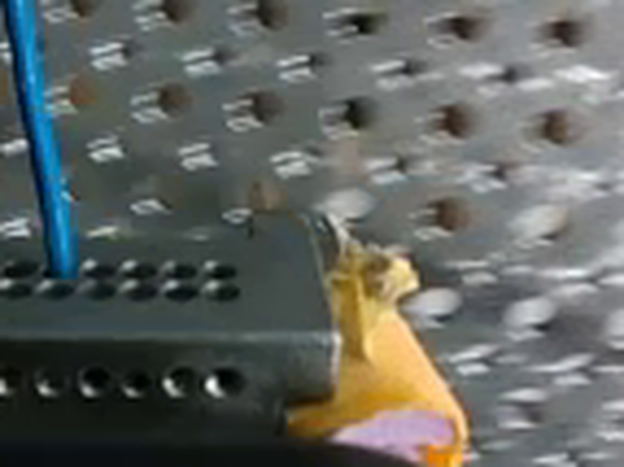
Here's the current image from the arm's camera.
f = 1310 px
<question>Is the spot at <216, 386> more than 20 cm from where the picture was taken? Yes or no?</question>
<answer>no</answer>
<question>Of the spot at <582, 141> and the connector at <89, 294>, which has the smaller depth?</question>
<answer>the connector at <89, 294></answer>
<question>I want to know how far the spot at <120, 6> is from the connector at <89, 294>. A rough figure will do.</question>
<answer>17 cm</answer>
<question>Which lies at the greater depth: the spot at <617, 80> or the spot at <32, 303>?</question>
<answer>the spot at <617, 80></answer>
<question>Distance of the spot at <408, 237> from the lens? A rough figure will do.</question>
<answer>30 cm</answer>
<question>In the actual world, the spot at <216, 386> is how far from the spot at <582, 141>? A rough figure will do.</question>
<answer>19 cm</answer>
<question>From the camera's point of view, is the spot at <469, 290> more than 70 cm away? Yes or no?</question>
<answer>no</answer>
